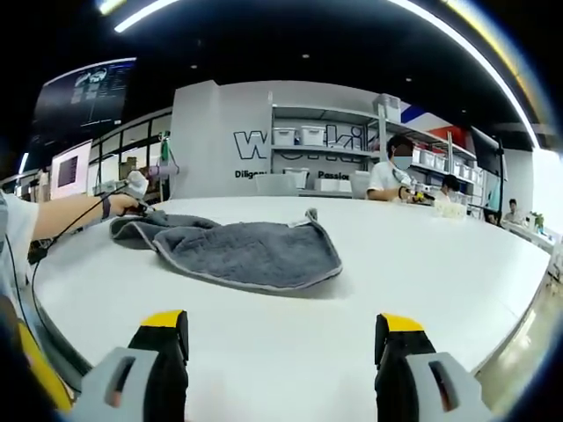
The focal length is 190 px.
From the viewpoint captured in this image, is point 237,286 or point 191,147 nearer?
point 237,286

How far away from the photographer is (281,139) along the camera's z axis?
238.7 centimetres

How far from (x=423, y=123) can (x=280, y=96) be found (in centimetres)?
338.2

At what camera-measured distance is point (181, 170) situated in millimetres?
2955

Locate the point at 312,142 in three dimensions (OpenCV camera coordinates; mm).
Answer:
(417, -1169, 2375)

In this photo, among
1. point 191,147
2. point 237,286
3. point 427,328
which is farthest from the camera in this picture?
point 191,147

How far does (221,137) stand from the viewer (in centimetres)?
288.4

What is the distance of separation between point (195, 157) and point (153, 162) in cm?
114.2

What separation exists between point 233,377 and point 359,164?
368.3 cm

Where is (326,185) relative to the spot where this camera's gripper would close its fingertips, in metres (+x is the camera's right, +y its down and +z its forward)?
(0.604, -0.623, 2.373)

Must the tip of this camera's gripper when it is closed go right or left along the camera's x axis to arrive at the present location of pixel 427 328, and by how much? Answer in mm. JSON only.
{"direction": "right", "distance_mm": 126}

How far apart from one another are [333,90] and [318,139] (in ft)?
5.01

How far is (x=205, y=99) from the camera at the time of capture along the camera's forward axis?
8.684 ft

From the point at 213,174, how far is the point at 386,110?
327.9cm

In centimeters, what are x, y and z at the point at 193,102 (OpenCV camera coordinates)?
(-168.9, -236.2, 263.0)

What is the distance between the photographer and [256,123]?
9.478ft

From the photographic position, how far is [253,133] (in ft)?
9.60

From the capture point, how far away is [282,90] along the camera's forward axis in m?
2.73

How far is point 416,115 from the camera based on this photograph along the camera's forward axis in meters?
2.85

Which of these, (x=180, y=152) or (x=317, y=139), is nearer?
(x=317, y=139)

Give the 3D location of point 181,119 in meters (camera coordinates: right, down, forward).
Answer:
(-1.922, -2.043, 2.692)

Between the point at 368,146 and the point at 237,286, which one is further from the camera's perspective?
the point at 368,146

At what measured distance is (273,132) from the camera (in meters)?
2.35

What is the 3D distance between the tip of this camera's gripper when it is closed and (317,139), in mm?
2624

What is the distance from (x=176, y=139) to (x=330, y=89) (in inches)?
121.38

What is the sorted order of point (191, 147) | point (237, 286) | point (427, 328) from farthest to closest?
point (191, 147) > point (237, 286) > point (427, 328)
